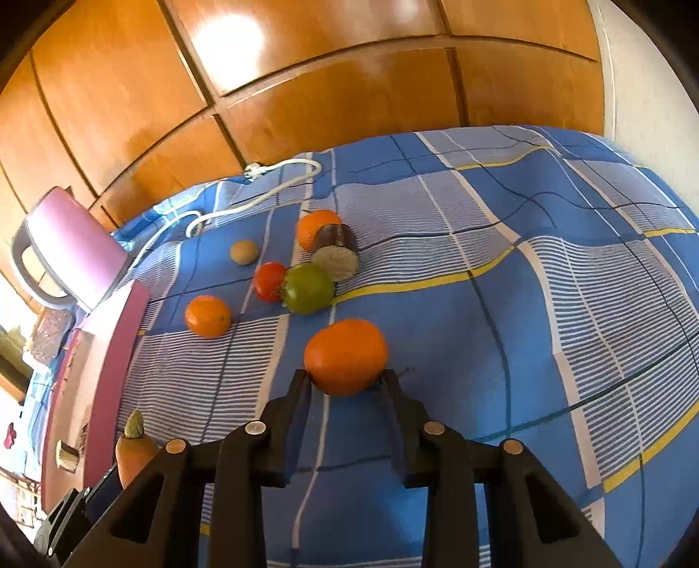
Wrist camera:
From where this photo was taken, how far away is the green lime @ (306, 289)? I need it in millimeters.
167 millimeters, roughly.
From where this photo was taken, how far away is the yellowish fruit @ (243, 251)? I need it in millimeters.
239 millimeters, roughly.
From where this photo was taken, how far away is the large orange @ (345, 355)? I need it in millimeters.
106 millimeters, roughly.
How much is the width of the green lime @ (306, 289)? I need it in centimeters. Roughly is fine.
Maybe 3 centimeters.
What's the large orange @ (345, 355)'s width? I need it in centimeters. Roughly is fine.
About 4 centimeters.
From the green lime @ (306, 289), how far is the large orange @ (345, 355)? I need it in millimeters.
About 72 millimeters apart.
